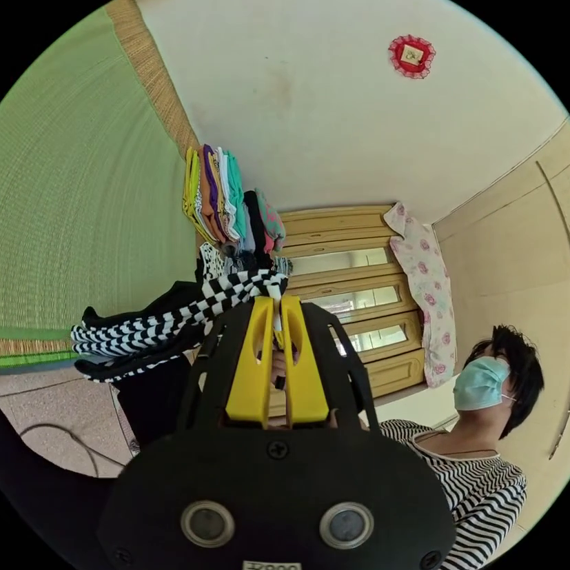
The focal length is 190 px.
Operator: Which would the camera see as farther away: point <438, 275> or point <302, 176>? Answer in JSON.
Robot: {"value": "point <438, 275>"}
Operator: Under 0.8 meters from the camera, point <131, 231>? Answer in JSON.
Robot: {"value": true}
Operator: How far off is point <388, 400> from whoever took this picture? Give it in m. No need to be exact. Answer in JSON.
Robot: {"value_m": 1.6}
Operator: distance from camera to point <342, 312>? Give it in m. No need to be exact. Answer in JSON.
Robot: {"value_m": 1.8}
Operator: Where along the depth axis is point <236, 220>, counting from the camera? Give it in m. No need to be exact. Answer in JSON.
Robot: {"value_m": 0.9}
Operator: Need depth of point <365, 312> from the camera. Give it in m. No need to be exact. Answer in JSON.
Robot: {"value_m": 1.8}
